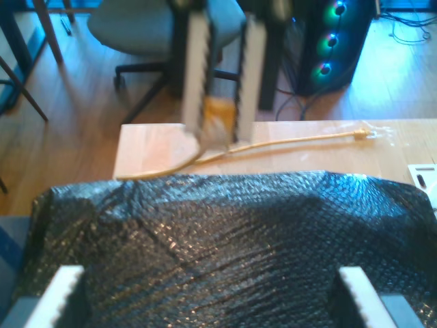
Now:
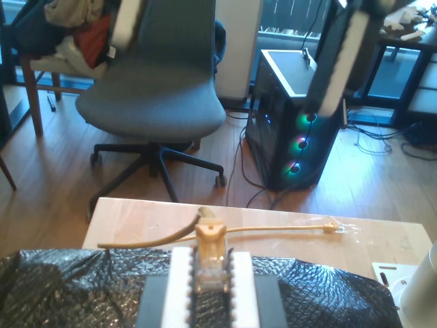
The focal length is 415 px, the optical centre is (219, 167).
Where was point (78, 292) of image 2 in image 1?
[112, 223]
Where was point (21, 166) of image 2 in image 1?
[48, 96]
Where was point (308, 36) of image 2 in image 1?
out of view
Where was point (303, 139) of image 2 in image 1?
[332, 35]
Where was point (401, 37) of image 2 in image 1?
out of view
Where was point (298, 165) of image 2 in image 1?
[328, 65]
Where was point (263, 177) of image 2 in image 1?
[292, 82]
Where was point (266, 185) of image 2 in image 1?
[295, 91]
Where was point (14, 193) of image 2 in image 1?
[46, 124]
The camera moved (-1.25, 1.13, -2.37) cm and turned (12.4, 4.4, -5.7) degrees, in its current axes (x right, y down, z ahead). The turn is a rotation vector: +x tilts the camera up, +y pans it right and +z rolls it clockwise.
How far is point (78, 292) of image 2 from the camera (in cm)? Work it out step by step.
Same point in image 1: (112, 223)
Lens distortion: small
With the camera's turn undone = (112, 223) rotated by (-12.4, -4.4, 5.7) degrees = (60, 307)
Parallax in x = 60 - 78 = -18 px
Pixels from centre = 60 - 219 = -159 px
Depth = (focal length · move right - pixels from centre · move ahead) / parallax = (415 · (-1.25) - (-159) · (-2.37)) / (-18) = (-518.75 - 376.83) / (-18) = -895.58 / (-18) = 49.8 cm
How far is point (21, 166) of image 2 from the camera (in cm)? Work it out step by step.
Same point in image 1: (48, 96)
Lens distortion: small
With the camera's turn undone = (48, 96) rotated by (-12.4, -4.4, 5.7) degrees = (17, 167)
Parallax in x = 17 - 21 = -4 px, too small to triangulate
Depth by eye ≈ 191.4 cm
